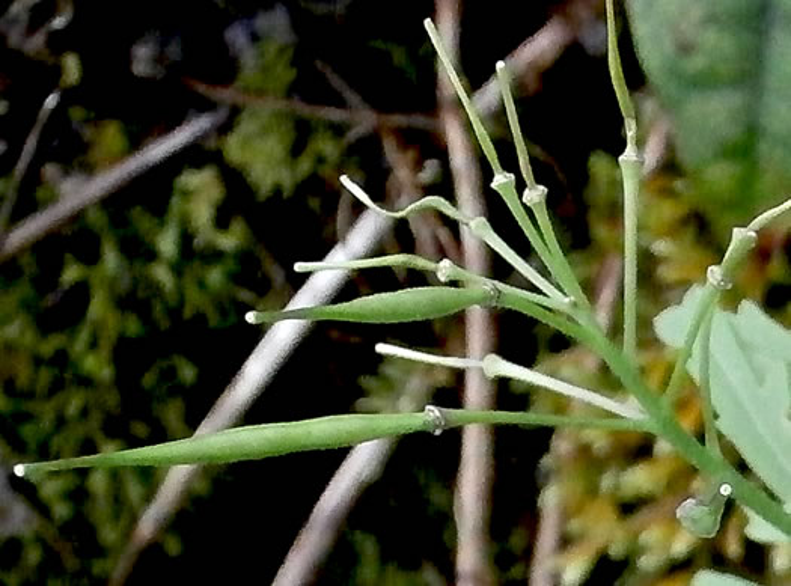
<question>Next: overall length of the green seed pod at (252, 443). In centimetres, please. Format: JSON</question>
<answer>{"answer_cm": 2.6}</answer>
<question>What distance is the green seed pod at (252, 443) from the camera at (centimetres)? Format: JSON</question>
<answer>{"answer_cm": 12.6}</answer>
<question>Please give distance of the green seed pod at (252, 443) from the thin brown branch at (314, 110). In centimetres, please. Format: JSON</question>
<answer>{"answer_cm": 9.8}</answer>
